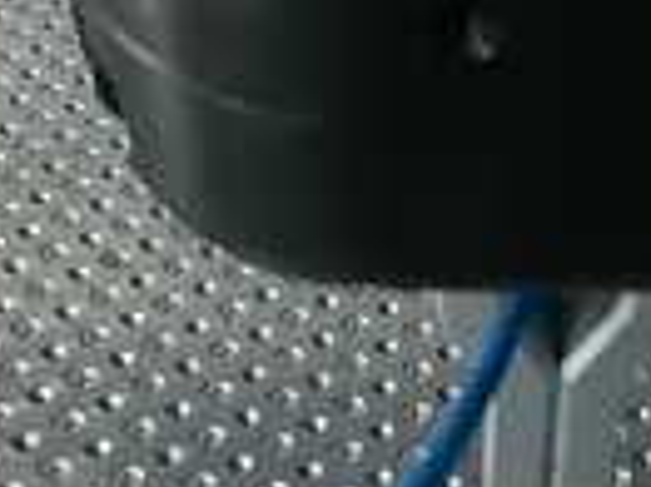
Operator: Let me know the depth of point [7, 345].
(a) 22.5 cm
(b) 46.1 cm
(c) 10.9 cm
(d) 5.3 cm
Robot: (b) 46.1 cm
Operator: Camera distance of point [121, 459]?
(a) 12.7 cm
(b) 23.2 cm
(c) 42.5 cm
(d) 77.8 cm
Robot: (c) 42.5 cm
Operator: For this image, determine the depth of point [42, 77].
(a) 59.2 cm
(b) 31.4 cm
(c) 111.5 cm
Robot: (a) 59.2 cm
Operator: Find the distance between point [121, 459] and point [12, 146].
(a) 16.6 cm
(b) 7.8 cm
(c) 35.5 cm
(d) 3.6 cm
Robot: (a) 16.6 cm
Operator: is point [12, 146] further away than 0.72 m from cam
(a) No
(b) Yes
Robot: (a) No
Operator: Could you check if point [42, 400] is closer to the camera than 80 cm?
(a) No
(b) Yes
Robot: (b) Yes
